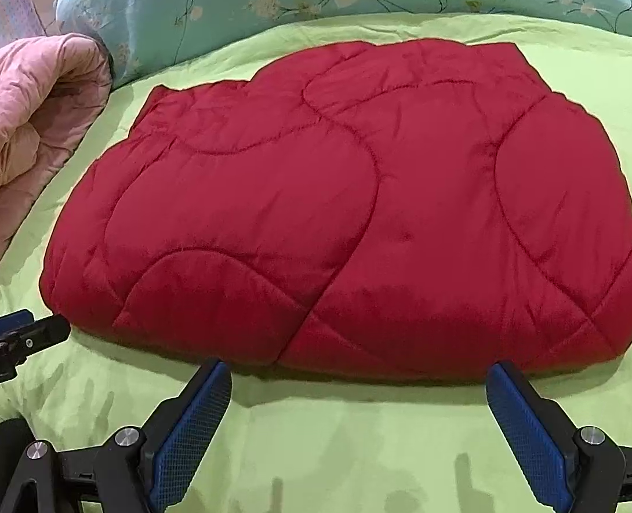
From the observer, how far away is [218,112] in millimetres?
297

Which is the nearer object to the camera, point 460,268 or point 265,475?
point 460,268

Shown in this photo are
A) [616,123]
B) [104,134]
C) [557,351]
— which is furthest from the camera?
[104,134]

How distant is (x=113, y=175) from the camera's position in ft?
0.931

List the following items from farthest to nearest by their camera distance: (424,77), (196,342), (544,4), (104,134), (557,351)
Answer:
(104,134) > (544,4) > (424,77) > (196,342) > (557,351)

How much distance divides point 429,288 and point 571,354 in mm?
77

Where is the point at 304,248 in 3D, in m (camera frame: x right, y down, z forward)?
(-0.006, -0.004, 0.173)

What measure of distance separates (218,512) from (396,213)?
0.649 ft

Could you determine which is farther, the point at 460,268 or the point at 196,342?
the point at 196,342

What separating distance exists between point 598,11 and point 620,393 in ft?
1.974

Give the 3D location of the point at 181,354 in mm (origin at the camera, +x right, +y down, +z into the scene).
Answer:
(-104, 73, 252)

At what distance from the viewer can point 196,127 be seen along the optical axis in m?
0.283

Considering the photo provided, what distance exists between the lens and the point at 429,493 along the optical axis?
5.52 inches

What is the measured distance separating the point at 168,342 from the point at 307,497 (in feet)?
0.425

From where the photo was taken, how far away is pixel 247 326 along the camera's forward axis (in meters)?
0.185

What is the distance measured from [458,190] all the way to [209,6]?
0.613 meters

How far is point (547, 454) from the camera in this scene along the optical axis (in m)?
0.060

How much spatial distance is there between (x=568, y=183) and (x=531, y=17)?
480mm

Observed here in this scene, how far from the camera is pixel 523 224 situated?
0.148m

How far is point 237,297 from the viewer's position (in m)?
0.183

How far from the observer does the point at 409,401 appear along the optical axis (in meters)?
0.175

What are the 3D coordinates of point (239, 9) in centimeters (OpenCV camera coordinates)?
(-14.8, -43.6, 51.5)

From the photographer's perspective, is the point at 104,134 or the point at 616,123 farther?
the point at 104,134
